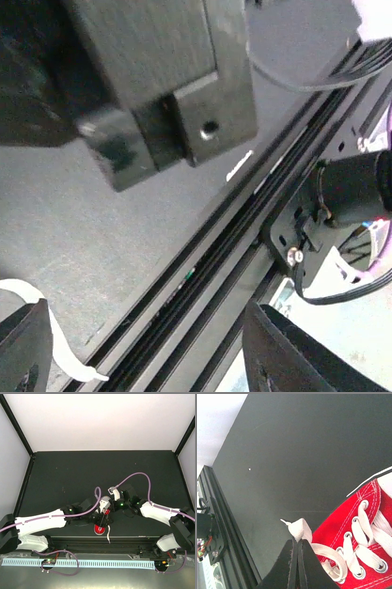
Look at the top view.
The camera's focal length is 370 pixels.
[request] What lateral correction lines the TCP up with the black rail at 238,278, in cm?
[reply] 7.2 cm to the right
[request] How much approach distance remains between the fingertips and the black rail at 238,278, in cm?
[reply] 16.6 cm
